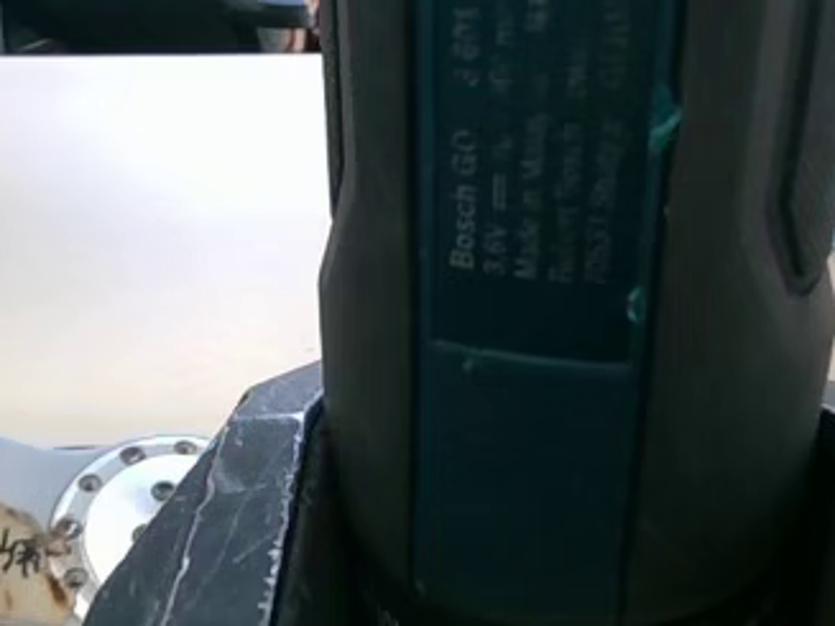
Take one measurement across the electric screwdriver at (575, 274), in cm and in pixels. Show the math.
Actual size: about 3.3 cm
Endpoints: (323, 274), (826, 274)
Size in pixels = 826 - 323 = 503 px
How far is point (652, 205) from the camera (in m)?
0.058
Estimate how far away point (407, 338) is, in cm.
6.4
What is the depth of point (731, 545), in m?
0.069
